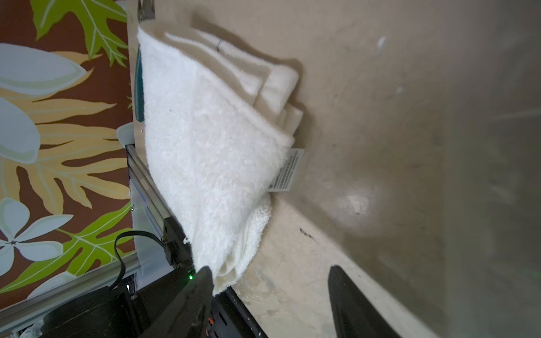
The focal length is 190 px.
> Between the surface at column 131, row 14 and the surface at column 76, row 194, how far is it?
0.316 metres
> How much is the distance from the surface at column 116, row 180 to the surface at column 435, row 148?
0.508 metres
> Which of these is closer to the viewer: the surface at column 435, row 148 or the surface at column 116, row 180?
the surface at column 435, row 148
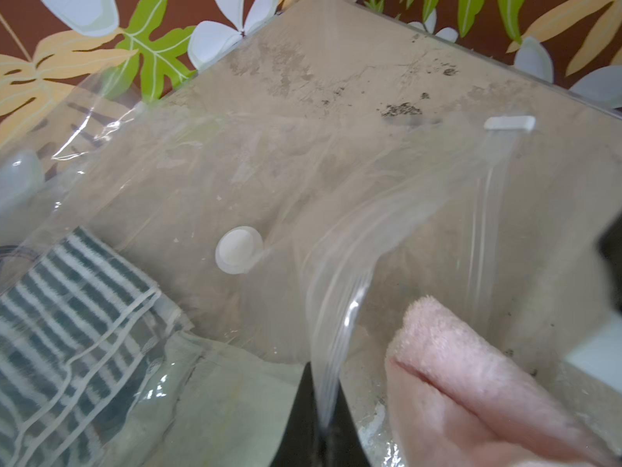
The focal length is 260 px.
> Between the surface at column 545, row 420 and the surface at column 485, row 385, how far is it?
0.024 metres
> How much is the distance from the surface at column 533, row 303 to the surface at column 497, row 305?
0.034 metres
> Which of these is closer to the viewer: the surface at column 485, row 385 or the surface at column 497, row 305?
the surface at column 485, row 385
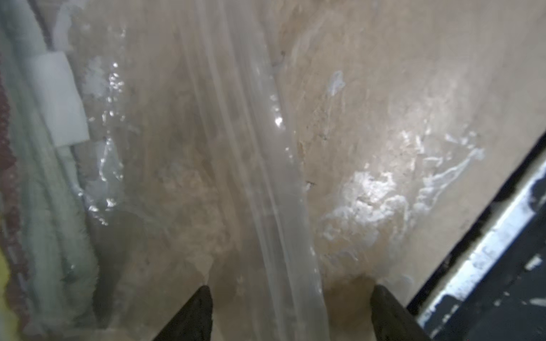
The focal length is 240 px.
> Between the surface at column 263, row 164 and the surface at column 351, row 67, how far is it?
0.048 metres
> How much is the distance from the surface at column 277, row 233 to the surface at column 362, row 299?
0.043 metres
